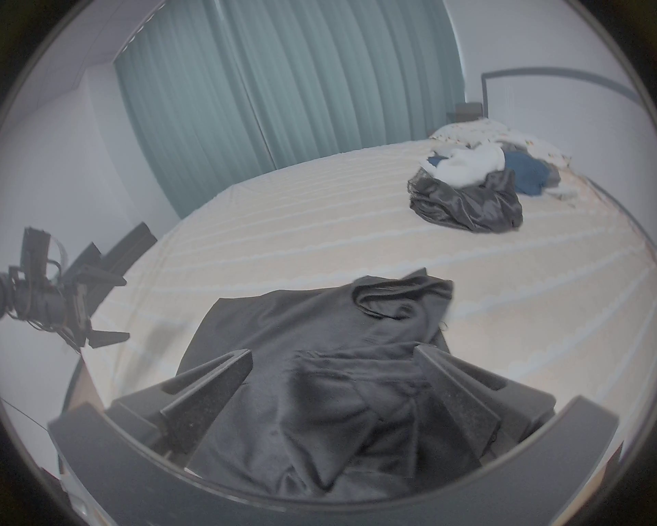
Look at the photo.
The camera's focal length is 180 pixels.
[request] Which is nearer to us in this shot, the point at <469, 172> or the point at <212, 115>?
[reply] The point at <469, 172> is in front.
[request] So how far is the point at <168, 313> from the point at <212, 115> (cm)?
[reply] The distance is about 181.4 cm.
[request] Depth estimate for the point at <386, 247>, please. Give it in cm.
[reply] It's roughly 25.6 cm from the lens.
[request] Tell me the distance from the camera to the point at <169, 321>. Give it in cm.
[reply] The depth is 25.2 cm.
